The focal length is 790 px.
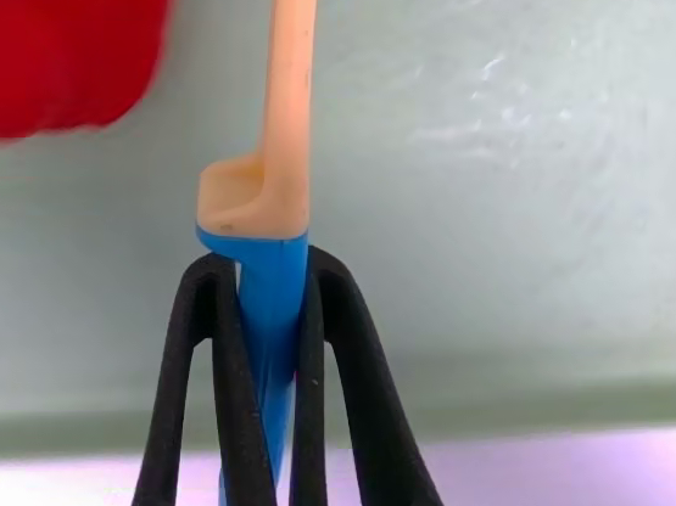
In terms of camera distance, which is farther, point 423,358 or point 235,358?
point 423,358

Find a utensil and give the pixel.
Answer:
(292,49)

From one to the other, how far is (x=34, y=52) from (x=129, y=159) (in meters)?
0.050

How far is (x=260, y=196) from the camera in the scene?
0.115 metres

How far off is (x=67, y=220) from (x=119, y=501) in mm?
91

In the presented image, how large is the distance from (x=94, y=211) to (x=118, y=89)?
0.041m

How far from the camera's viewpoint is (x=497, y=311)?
8.11 inches

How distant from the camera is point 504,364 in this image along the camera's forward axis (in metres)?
0.213

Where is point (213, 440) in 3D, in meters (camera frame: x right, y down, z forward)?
(-0.034, 0.051, 0.211)

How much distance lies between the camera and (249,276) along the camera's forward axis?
11.6 cm

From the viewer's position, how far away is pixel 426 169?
0.187 meters

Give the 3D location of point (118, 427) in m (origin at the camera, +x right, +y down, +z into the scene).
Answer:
(-0.059, 0.047, 0.204)

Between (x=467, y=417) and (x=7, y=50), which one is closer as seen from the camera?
(x=7, y=50)

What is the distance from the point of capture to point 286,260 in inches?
4.57

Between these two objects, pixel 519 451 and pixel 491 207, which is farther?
pixel 519 451

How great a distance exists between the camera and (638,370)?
21.9 centimetres

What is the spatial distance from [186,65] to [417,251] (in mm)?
70

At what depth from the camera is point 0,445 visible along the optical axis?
0.660 feet
